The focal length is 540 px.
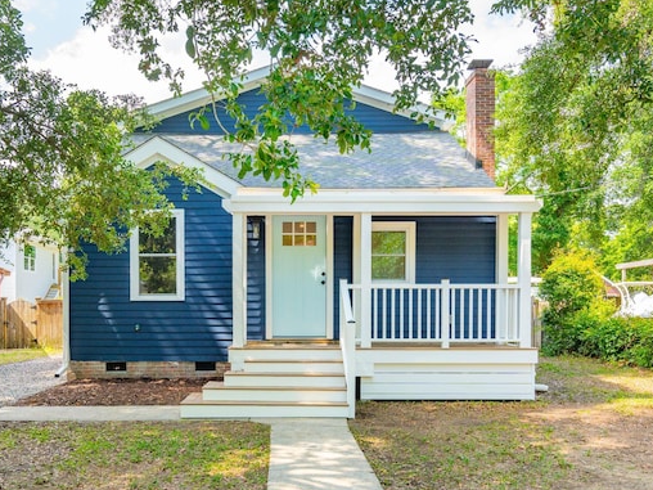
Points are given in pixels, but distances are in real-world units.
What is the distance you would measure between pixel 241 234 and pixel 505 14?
4.48 meters

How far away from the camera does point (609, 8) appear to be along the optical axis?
4.95 m

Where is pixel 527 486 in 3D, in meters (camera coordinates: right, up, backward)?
(1.61, -1.94, -4.44)

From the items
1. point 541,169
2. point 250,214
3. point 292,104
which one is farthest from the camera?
point 541,169

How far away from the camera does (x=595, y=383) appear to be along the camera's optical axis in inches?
365

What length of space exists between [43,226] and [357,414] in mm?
4949

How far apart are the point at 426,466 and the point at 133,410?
3816 mm

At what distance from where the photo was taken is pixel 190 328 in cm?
869

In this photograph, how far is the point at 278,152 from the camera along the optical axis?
373 cm

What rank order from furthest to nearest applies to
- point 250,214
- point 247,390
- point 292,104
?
point 250,214 → point 247,390 → point 292,104

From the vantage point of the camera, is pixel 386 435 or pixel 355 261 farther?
pixel 355 261

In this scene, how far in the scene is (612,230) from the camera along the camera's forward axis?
28.0 metres

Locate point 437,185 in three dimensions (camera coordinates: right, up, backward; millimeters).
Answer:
(1803, 964, -8931)

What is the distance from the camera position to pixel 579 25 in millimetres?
5050

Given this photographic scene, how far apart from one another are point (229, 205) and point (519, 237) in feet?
13.6

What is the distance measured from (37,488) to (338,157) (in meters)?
7.54

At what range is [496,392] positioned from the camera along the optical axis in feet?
25.3

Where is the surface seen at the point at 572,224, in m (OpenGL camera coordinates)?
(11.00, 0.92, -24.85)

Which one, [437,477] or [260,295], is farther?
[260,295]

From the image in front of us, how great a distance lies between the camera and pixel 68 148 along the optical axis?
6.50m

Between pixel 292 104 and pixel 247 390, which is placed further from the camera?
pixel 247 390

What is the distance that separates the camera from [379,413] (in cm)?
693

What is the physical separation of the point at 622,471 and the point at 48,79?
729 centimetres
